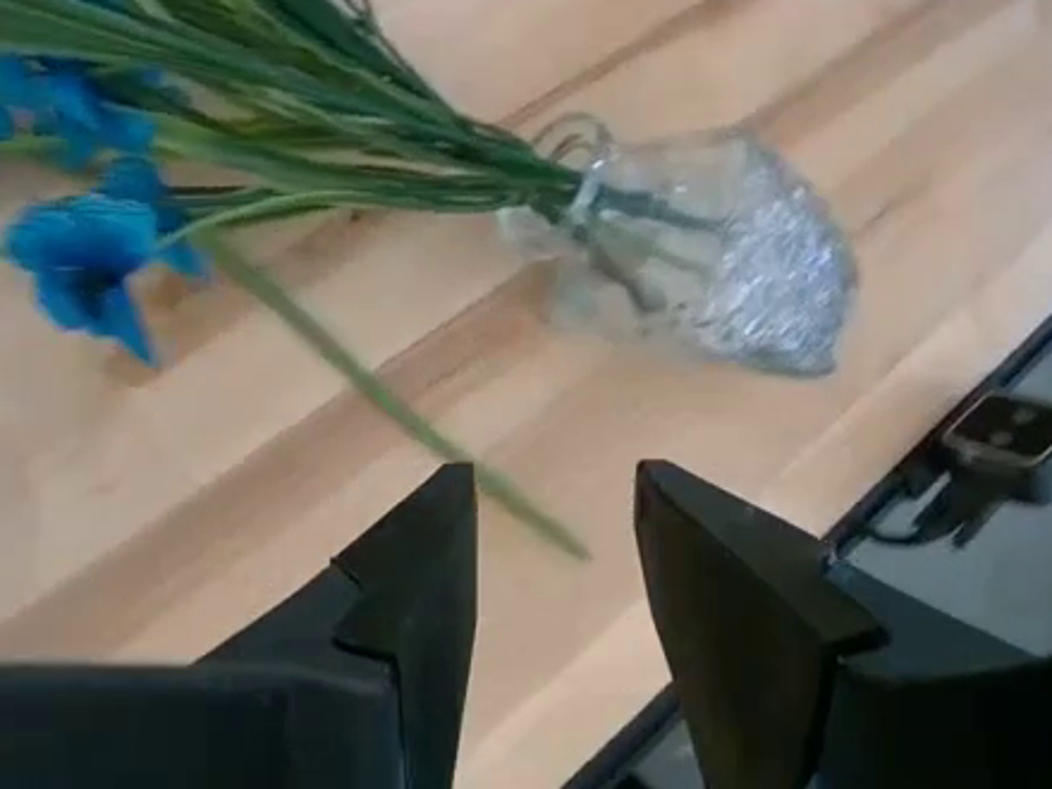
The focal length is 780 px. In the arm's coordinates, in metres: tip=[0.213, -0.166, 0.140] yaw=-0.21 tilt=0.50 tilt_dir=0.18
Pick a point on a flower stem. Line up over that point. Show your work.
Flower stem: pixel (237, 266)
Spot straight below the gripper: (292, 357)
Gap right in the image ≈ -0.015 m
Gap up in the image ≈ 0.028 m
Image right, in the arm's axes = (cos(yaw), sin(yaw)) = (cos(-0.21), sin(-0.21)) = (0.978, -0.208)
Image up, in the arm's axes = (-sin(yaw), cos(yaw)) = (0.208, 0.978)
Move = gap right * image right + gap up * image up = -0.015 * (0.978, -0.208) + 0.028 * (0.208, 0.978) = (-0.009, 0.031) m
Goal = tip + move = (0.213, -0.166) + (-0.009, 0.031) = (0.204, -0.135) m
Distance to move = sqrt((-0.009)^2 + 0.031^2) = 0.032 m
Lined up before moving (within 0.02 m)? 0.032 >= 0.02, so no
